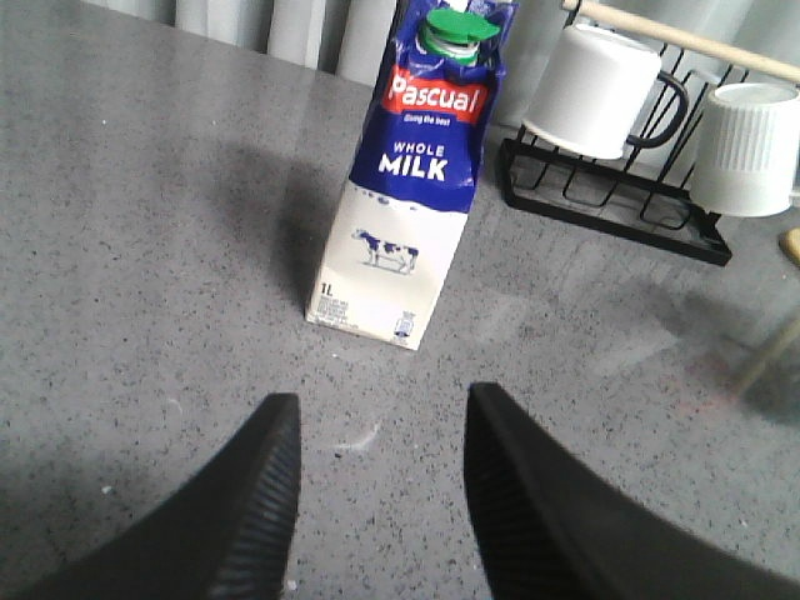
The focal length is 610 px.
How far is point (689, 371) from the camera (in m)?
0.45
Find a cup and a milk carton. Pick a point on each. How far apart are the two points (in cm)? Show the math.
Cup: pixel (601, 74), depth ≈ 48.2 cm
Milk carton: pixel (409, 186), depth ≈ 31.1 cm
Difference across the image ≈ 18.9 cm
Depth difference = 48.2 - 31.1 = 17.1 cm
Straight-line distance = sqrt(difference across the image^2 + depth difference^2) = sqrt(18.9^2 + 17.1^2) = 25.5 cm
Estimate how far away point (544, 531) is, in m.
0.07
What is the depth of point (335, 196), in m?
0.50
